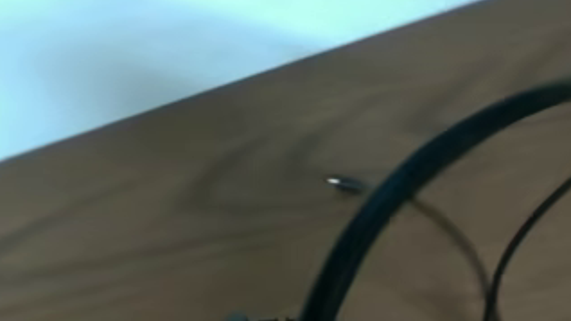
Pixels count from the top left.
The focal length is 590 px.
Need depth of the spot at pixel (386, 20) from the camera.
53.2 cm.
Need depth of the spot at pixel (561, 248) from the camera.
42.9 cm.
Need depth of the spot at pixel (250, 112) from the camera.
51.7 cm.
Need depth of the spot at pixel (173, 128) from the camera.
52.0 cm.
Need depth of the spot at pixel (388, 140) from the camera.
48.8 cm.
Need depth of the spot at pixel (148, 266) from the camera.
46.0 cm.
